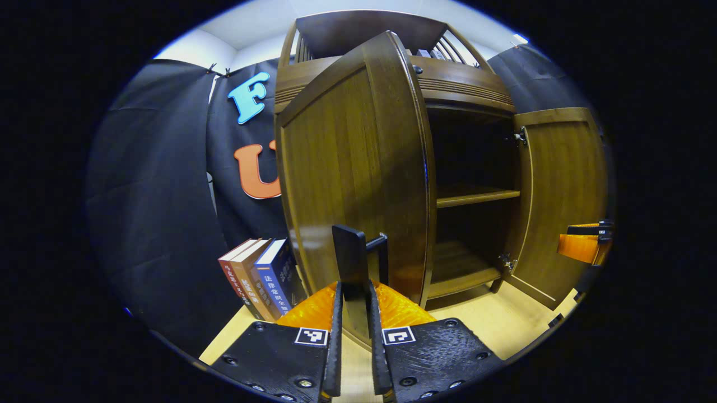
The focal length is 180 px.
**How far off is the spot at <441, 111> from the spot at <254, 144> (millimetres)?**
769 millimetres.

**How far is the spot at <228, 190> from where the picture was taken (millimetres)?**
683 millimetres.

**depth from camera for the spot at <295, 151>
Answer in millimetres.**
247 millimetres.

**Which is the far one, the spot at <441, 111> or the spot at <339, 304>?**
The spot at <441, 111>.

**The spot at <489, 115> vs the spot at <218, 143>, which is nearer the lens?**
The spot at <489, 115>.

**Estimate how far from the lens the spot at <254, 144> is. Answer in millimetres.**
688 millimetres.

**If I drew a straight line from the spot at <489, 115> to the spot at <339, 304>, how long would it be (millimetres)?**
461 millimetres.

